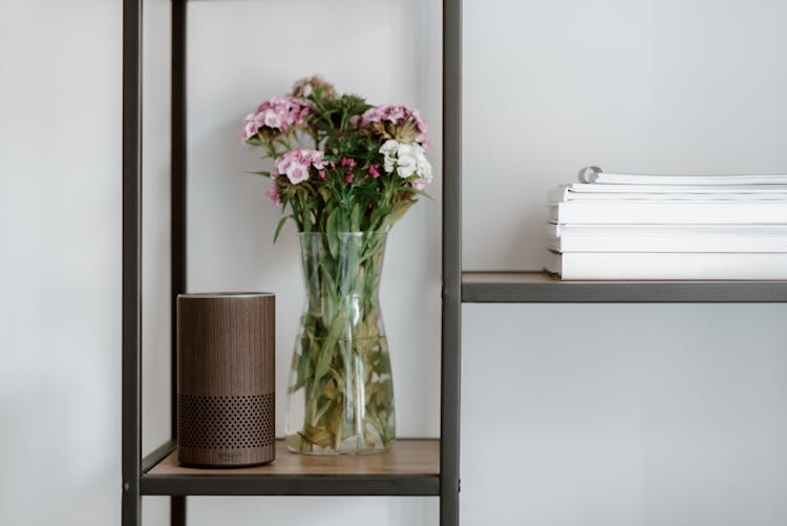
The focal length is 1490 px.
the tall clear vase at (340, 350) actual length - 0.2 meters
max dimension of the flower bouquet at (340, 253) - 0.3 meters
size winner the horizontal metal bar at (290, 485) or the brown speaker at (226, 379) - The horizontal metal bar
